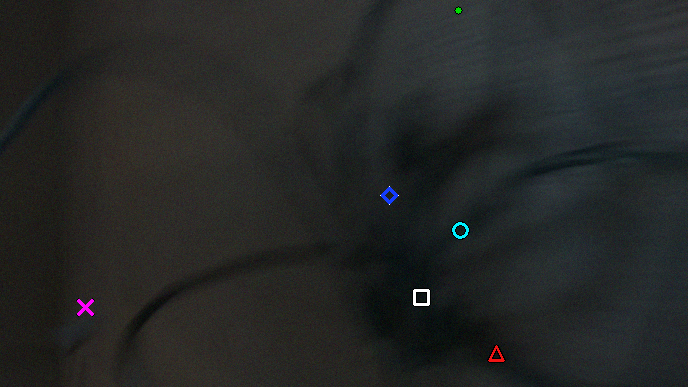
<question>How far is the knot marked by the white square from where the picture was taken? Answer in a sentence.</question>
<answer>The range from the camera to the knot marked by the white square is 21.1cm.</answer>
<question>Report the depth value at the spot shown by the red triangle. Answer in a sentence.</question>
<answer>The depth at the spot shown by the red triangle is 18.0cm.</answer>
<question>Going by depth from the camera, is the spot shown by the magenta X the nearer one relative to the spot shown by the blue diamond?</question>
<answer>nope</answer>
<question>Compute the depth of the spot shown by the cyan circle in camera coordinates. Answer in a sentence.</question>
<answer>The distance between the camera and the spot shown by the cyan circle comes out to 19.5cm.</answer>
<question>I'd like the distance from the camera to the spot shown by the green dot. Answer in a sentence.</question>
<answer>The spot shown by the green dot has a depth from the camera of 19.8cm.</answer>
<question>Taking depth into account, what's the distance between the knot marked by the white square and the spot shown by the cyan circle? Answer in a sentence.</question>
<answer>The real-world distance between the knot marked by the white square and the spot shown by the cyan circle is approximately 3.0cm.</answer>
